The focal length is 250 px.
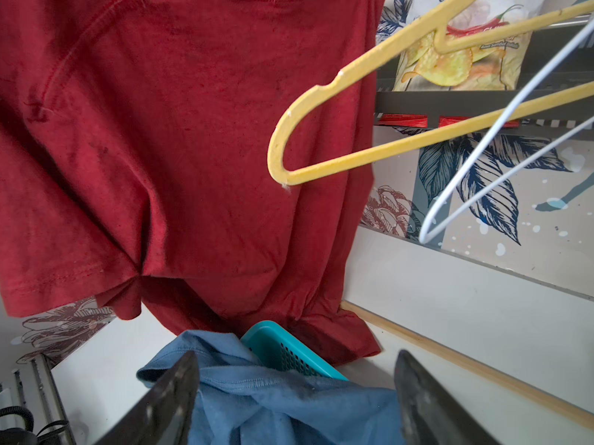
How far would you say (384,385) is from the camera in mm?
421

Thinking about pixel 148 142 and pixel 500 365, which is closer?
pixel 148 142

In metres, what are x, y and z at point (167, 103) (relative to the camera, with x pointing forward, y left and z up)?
(0.249, 0.131, 0.112)

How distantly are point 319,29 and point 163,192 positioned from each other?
240 mm

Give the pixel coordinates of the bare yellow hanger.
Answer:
[352, 161]

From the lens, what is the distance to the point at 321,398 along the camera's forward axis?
287mm

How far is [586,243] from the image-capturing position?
47.4 cm

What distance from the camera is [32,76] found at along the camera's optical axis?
0.193 metres

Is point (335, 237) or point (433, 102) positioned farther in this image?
point (335, 237)

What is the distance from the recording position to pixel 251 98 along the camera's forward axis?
0.282m

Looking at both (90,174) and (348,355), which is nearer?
(90,174)

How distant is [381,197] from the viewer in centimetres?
69.4

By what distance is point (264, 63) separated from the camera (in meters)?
0.271

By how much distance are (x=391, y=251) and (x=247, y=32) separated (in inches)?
21.45

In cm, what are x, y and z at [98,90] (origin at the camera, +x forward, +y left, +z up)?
(21.2, 17.2, 10.6)

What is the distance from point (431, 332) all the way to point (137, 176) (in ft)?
1.727

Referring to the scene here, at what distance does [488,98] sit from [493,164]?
0.253 m

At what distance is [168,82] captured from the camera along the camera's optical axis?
0.796 feet
